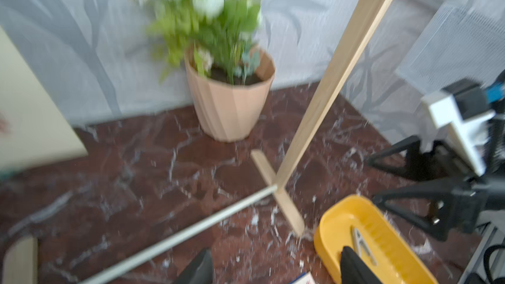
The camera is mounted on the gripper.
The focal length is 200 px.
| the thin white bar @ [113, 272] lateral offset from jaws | left by 25.4 cm |
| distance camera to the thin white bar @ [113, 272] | 30.8 cm |
